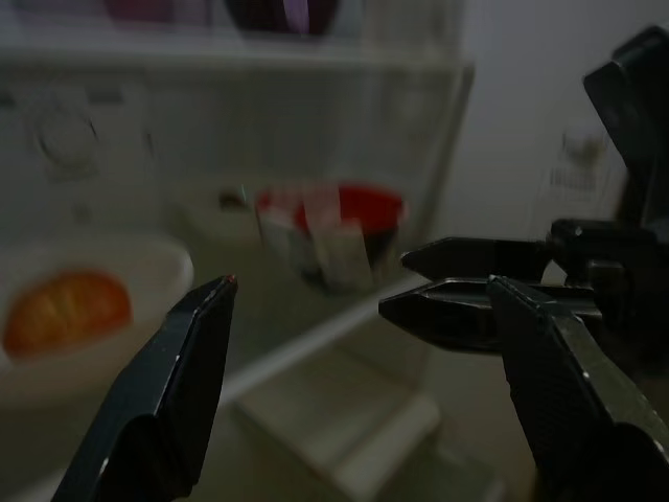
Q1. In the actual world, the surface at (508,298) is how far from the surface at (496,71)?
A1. Roughly 11.3 inches

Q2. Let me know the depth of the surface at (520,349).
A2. Roughly 3.5 inches

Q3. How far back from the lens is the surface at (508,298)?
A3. Roughly 3.8 inches

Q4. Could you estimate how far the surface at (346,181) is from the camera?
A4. Roughly 18.1 inches

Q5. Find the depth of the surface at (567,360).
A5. Roughly 2.8 inches

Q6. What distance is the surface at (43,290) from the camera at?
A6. Roughly 9.1 inches

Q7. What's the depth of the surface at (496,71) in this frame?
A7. Roughly 12.8 inches

